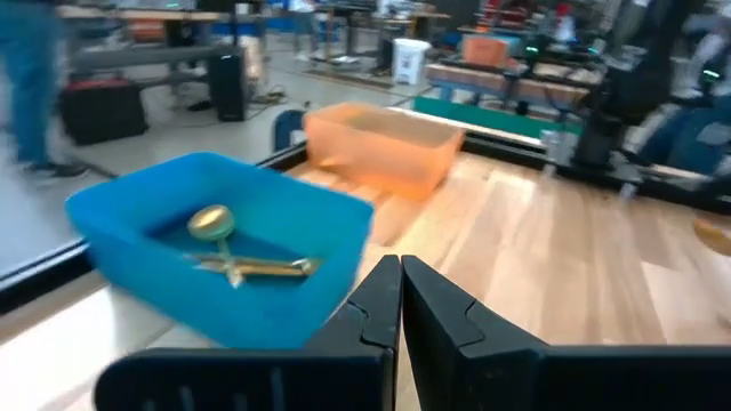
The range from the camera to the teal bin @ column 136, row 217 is 11.8 inches.
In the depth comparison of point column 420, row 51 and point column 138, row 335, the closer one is point column 138, row 335.
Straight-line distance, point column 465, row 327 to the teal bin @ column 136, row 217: 12.3 inches.
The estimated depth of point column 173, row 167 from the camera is 12.6 inches.
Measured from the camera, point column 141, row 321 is 9.7 inches away.
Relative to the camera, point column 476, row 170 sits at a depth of 21.5 inches.
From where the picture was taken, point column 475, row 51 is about 64.4 inches away.
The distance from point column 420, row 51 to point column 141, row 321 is 200.4 inches.
